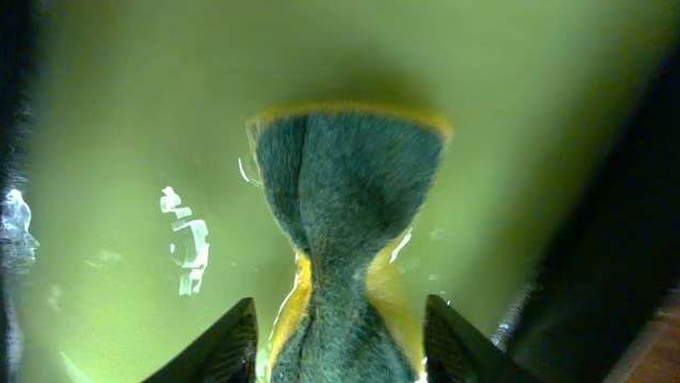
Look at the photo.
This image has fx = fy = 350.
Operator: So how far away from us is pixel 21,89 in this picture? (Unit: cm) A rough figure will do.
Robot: 11 cm
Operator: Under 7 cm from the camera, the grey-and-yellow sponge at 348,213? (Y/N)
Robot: N
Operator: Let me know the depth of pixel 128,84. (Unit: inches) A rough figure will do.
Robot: 4 in
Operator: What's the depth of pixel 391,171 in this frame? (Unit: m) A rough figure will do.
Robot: 0.09 m
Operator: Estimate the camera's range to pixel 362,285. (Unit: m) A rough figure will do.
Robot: 0.10 m
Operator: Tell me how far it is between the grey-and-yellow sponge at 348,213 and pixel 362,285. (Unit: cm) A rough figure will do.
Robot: 2 cm
